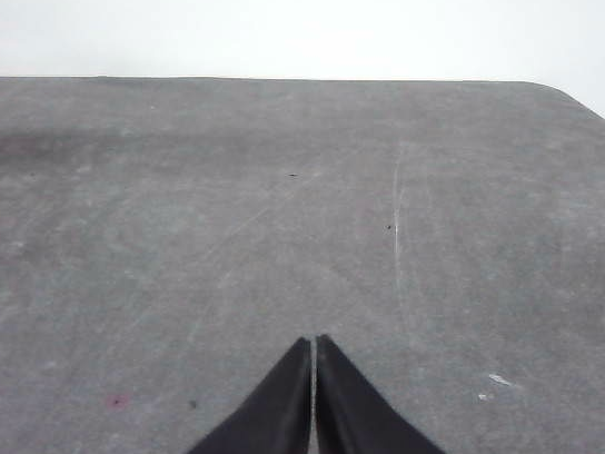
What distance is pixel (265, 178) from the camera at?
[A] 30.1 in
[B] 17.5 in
B

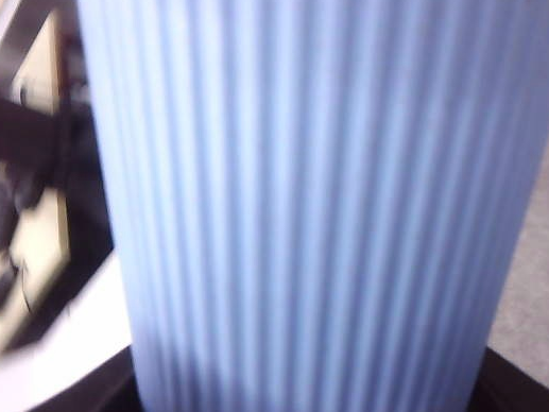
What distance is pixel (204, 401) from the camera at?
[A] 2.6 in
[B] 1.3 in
A

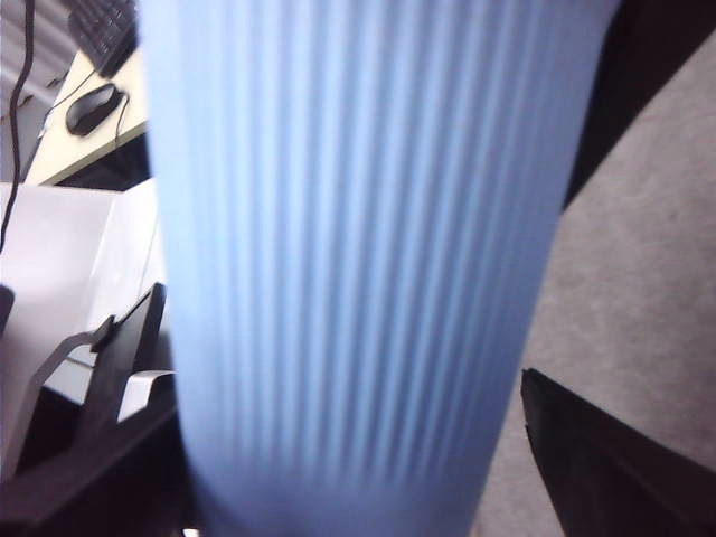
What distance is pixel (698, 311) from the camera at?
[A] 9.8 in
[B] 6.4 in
A

